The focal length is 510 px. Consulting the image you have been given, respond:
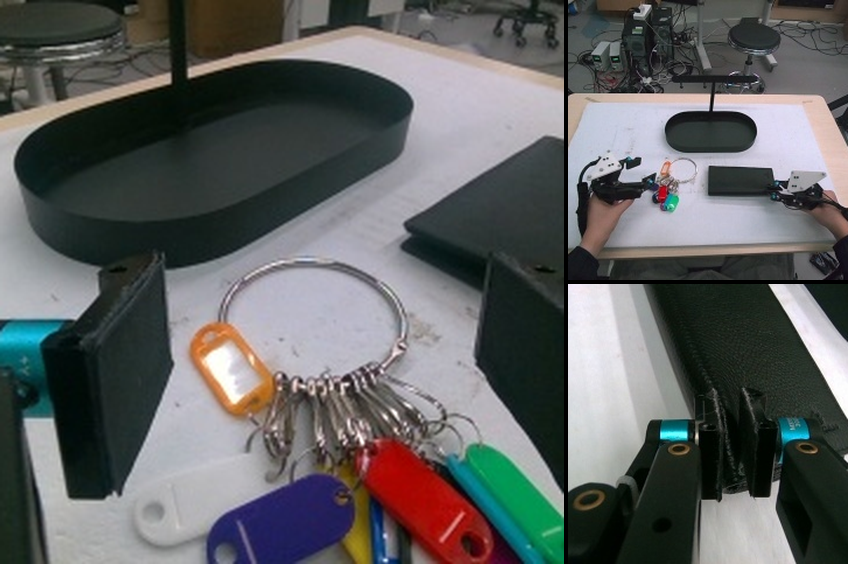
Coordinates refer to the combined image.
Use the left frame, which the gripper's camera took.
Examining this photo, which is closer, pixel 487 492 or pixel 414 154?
pixel 487 492

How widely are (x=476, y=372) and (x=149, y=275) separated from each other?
0.170 metres

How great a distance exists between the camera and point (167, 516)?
0.540ft

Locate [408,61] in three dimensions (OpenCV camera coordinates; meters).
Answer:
(0.140, -0.244, 0.565)

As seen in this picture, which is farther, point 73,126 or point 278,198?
point 73,126

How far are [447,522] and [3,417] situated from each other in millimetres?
136

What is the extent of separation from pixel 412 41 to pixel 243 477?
2.053ft

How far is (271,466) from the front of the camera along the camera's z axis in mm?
177

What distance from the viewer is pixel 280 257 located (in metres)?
0.276

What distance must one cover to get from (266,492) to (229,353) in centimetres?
6.5

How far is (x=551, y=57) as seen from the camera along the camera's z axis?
9.468 ft

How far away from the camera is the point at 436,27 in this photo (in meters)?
3.266

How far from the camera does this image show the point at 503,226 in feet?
0.949

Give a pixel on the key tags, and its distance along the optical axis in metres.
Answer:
[422,499], 0.158 metres

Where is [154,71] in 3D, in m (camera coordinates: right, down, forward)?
(-0.599, -0.984, 2.376)

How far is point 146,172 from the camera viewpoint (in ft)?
1.119

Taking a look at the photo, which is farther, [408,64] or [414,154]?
[408,64]

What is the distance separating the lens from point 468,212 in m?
0.301
